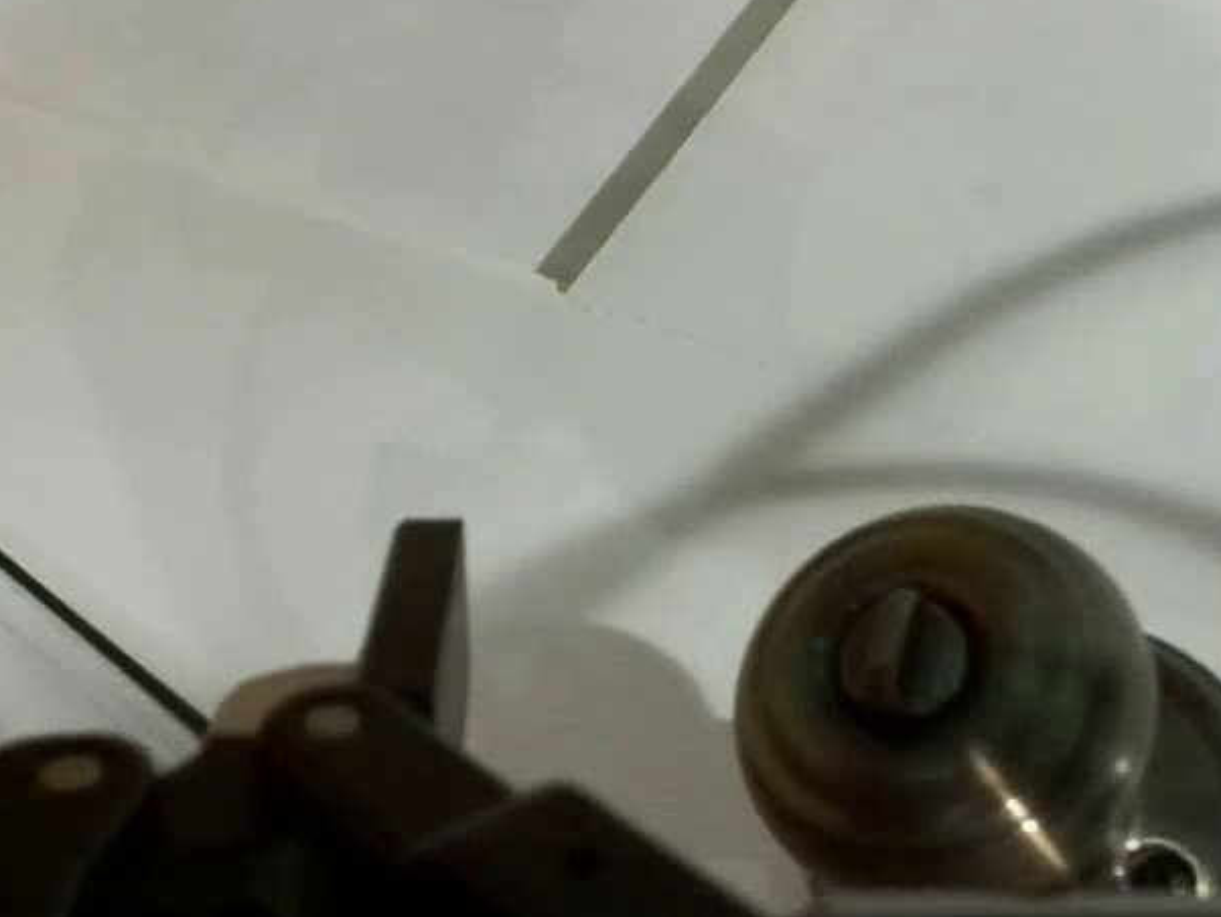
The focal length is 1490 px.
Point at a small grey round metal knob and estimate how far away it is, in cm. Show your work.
Pixel: (901, 660)
Opposite edges: (840, 688), (964, 626)
Span in the image = √((964 - 840)² + (688 - 626)²) = 139 px
Actual span ≈ 1.7 cm
Depth = focal length · actual span / span in the image = 1490 · 1.7 / 139 = 18.2 cm
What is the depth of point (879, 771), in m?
0.174
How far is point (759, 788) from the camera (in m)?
0.186
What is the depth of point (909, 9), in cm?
35.0
